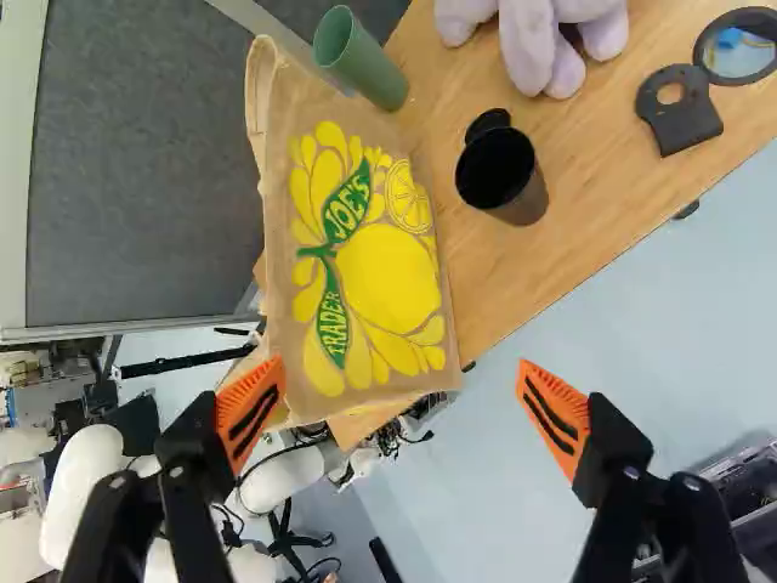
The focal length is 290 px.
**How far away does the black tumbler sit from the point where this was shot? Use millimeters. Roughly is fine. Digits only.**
412

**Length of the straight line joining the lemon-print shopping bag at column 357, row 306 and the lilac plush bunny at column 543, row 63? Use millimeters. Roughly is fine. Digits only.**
390

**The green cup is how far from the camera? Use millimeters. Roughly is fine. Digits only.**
430

